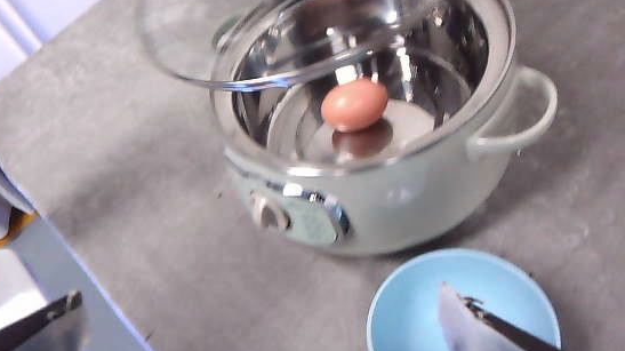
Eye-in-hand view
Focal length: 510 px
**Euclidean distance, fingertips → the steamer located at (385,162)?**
22.4 centimetres

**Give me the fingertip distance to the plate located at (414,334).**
28.7 centimetres

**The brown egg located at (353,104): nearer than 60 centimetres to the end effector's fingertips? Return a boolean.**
true

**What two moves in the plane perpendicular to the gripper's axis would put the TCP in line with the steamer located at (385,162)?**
7.7 centimetres to the right, 2.3 centimetres down

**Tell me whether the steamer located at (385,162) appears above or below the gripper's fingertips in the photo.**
above

